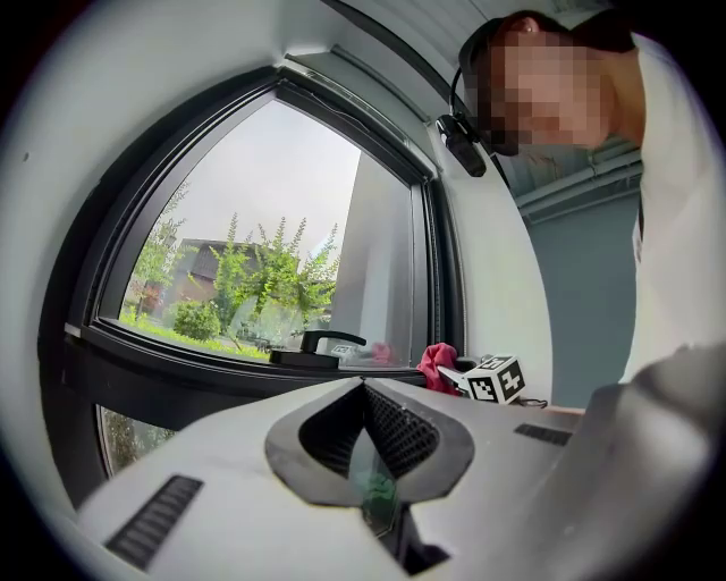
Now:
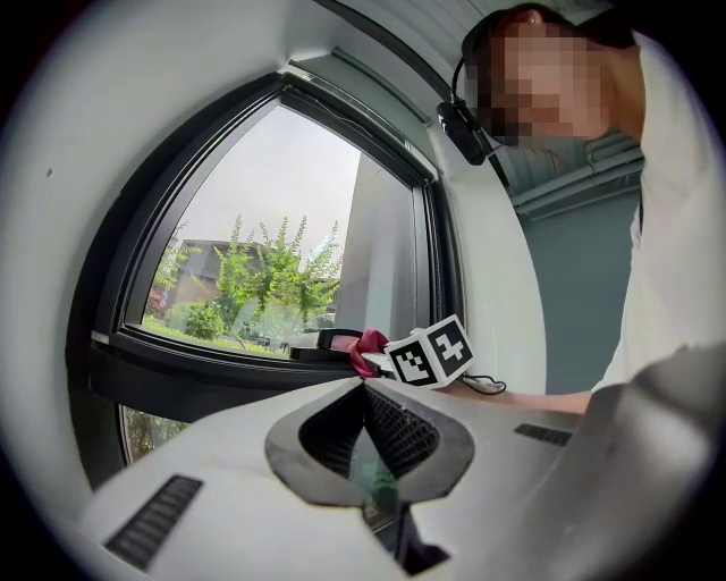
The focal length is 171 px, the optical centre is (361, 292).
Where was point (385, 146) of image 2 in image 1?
[384, 143]
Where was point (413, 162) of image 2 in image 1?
[412, 160]
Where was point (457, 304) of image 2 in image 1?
[457, 306]
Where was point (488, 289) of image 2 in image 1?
[490, 291]
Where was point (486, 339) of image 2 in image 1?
[487, 341]
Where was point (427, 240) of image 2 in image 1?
[425, 239]
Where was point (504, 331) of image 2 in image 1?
[507, 335]
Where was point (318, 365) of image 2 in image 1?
[302, 370]
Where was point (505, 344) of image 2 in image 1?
[508, 348]
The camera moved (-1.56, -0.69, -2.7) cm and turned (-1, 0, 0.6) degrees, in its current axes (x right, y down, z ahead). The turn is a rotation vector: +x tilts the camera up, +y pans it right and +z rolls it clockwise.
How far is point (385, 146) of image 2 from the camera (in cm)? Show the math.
In image 1: (384, 143)
Lens distortion: too large to triangulate
Depth by eye ≈ 51.8 cm
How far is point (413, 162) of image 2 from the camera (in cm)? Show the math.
In image 1: (412, 160)
Lens distortion: too large to triangulate
Depth by eye ≈ 58.3 cm
